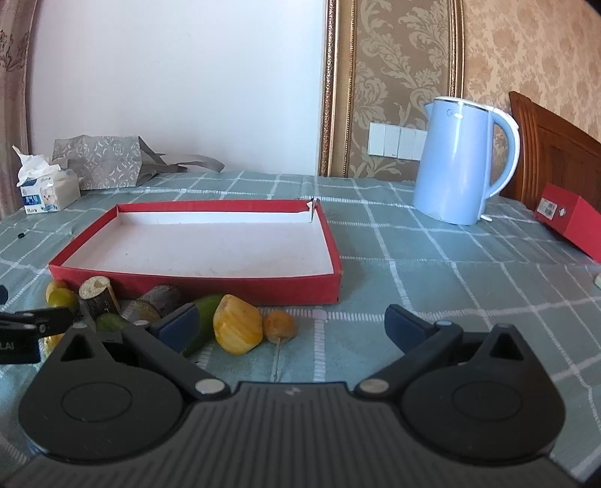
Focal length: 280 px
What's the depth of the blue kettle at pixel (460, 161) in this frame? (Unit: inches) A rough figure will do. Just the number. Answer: 17
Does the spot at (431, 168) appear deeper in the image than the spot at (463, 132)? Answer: Yep
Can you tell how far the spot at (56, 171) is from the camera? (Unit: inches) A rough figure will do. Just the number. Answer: 17
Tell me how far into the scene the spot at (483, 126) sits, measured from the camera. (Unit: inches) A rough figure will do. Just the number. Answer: 15
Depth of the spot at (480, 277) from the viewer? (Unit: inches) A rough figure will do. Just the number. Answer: 12
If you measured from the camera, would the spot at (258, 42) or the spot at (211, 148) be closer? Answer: spot at (258, 42)
